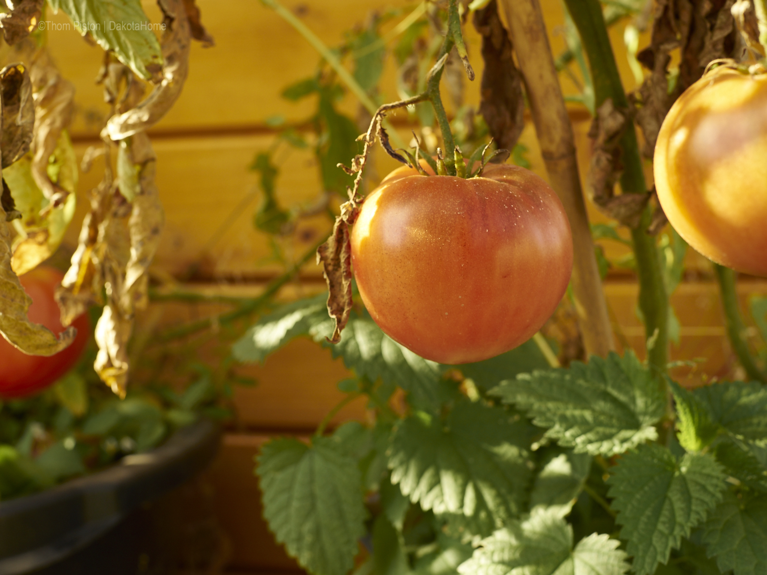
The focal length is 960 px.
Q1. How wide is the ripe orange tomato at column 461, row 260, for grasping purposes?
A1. 0.068m

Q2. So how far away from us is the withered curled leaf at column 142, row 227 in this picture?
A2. 0.390m

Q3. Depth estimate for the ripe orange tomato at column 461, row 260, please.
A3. 0.293m

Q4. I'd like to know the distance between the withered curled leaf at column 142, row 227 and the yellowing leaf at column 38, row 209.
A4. 0.059m

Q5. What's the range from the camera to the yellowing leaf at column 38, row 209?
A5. 0.417m

